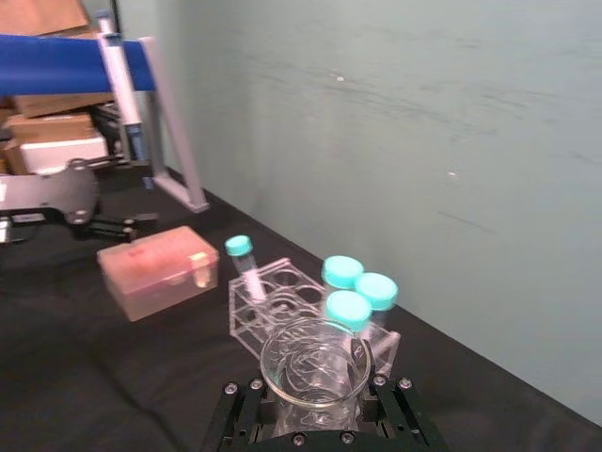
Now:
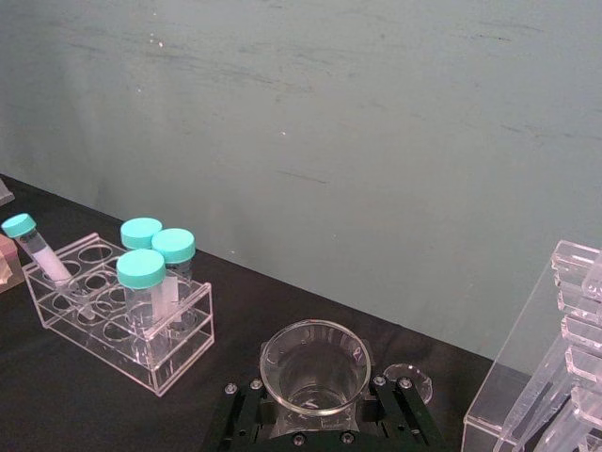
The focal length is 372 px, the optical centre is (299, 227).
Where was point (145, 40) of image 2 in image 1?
[326, 75]
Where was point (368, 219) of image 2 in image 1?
[539, 280]
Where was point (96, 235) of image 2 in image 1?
[285, 261]
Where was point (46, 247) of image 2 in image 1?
[252, 267]
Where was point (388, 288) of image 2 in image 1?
[551, 363]
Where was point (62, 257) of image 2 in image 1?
[260, 277]
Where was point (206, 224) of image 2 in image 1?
[350, 251]
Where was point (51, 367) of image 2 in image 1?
[238, 376]
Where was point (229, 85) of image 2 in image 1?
[403, 120]
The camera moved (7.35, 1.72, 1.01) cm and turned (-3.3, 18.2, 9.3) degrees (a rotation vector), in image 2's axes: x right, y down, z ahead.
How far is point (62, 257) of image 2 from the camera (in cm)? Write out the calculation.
Same point in image 1: (260, 277)
Lens distortion: small
Corrected for the turn = (260, 277) rotated by (3.3, -18.2, -9.3) degrees = (141, 275)
Disparity in x = 141 - 62 = 79 px
Pixels from centre = 141 - 299 = -158 px
Depth = (focal length * move right - pixels from centre * move ahead) / disparity = (372 * 7.35 - (-158) * 1.01) / 79 = (2734.2 - (-159.58)) / 79 = 2893.78 / 79 = 36.6 cm
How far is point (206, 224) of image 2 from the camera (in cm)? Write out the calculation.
Same point in image 1: (350, 251)
Lens distortion: small
Corrected for the turn = (350, 251) rotated by (3.3, -18.2, -9.3) degrees = (233, 231)
Disparity in x = 233 - 206 = 27 px
Pixels from centre = 233 - 299 = -66 px
Depth = (focal length * move right - pixels from centre * move ahead) / disparity = (372 * 7.35 - (-66) * 1.01) / 27 = (2734.2 - (-66.66)) / 27 = 2800.86 / 27 = 103.7 cm
